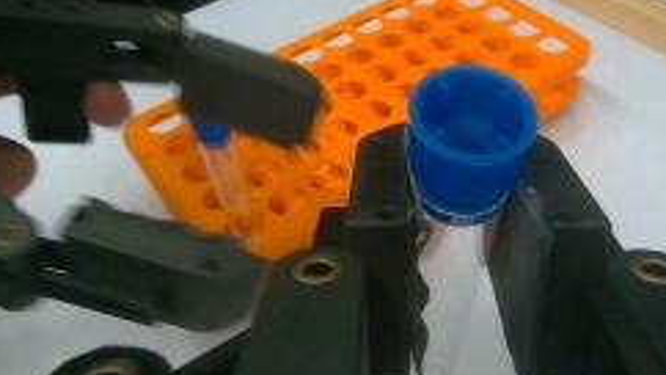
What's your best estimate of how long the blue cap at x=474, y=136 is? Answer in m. It measures roughly 0.023 metres.
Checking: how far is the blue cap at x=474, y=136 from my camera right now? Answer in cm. Its depth is about 8.4 centimetres.
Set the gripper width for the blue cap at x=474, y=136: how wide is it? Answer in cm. I'd put it at 1.6 centimetres.
